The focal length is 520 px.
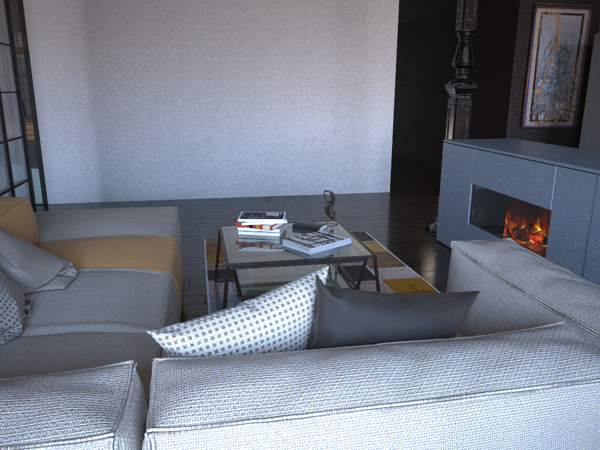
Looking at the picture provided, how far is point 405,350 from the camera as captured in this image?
3.82ft

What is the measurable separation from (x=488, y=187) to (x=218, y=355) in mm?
2802

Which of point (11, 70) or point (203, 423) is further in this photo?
point (11, 70)

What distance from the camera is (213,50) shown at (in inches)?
222

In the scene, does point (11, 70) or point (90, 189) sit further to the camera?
point (90, 189)

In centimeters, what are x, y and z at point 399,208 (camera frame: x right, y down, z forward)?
(106, -21, 552)

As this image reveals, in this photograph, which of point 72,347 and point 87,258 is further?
point 87,258

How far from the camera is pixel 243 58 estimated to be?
5705 millimetres

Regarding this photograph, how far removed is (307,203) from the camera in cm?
576

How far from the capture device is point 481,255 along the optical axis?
1874 mm

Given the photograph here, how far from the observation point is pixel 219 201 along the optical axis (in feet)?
19.1

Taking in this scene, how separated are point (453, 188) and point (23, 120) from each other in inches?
145

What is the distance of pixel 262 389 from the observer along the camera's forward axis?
100cm

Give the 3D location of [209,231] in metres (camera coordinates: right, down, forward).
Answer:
(-0.80, 0.03, 4.61)

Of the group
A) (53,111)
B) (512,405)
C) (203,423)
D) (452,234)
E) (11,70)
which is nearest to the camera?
(203,423)

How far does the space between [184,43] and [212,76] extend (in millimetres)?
439

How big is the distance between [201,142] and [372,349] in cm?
500

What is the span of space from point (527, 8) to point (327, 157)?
2.97 meters

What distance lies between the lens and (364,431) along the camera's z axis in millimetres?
982

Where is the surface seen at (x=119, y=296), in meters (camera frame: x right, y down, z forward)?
(-0.73, 0.28, 2.10)

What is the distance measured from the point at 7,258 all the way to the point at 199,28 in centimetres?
418

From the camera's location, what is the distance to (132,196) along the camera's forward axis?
585 cm

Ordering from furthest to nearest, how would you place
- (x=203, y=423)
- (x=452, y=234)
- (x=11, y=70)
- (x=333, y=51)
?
(x=333, y=51) → (x=11, y=70) → (x=452, y=234) → (x=203, y=423)
